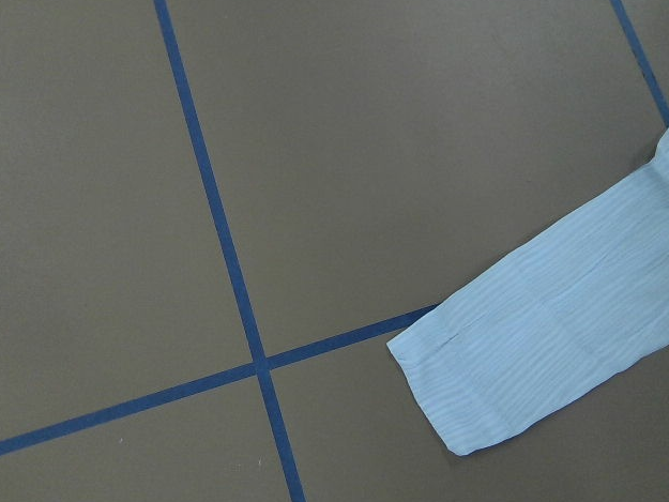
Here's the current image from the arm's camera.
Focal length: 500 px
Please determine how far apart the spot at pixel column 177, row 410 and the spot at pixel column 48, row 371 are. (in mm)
101
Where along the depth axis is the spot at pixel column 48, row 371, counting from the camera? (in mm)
374
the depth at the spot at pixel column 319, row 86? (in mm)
426
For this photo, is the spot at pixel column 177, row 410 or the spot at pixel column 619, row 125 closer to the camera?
spot at pixel column 177, row 410
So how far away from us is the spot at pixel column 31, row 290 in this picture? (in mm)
384
